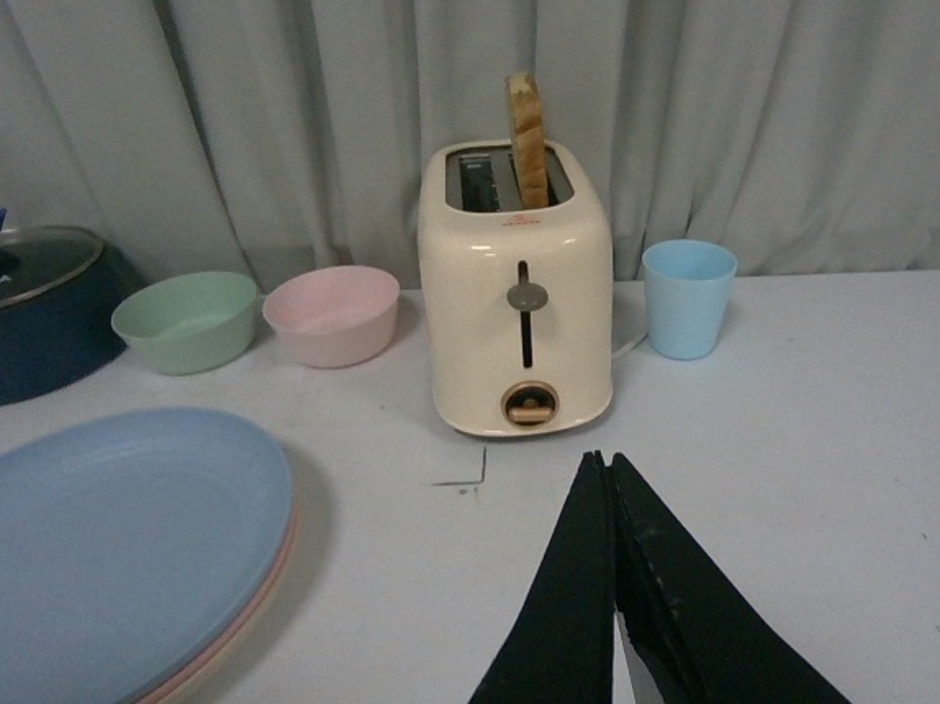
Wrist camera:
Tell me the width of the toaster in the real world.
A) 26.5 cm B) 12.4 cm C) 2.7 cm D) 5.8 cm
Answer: B
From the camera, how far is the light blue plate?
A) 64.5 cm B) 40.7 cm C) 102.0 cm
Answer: B
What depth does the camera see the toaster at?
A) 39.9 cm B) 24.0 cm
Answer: A
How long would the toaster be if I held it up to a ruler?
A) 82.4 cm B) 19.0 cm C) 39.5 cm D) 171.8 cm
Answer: B
